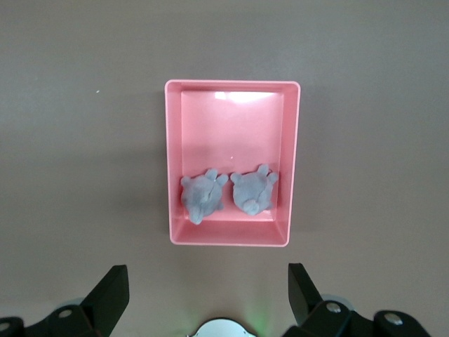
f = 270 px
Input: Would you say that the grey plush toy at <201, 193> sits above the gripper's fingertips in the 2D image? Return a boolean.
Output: True
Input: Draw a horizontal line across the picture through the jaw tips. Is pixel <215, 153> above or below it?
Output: Above
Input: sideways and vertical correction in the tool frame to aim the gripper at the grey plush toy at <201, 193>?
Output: Left 1.4 in / down 1.4 in
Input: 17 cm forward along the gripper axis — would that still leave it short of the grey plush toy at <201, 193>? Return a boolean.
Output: True
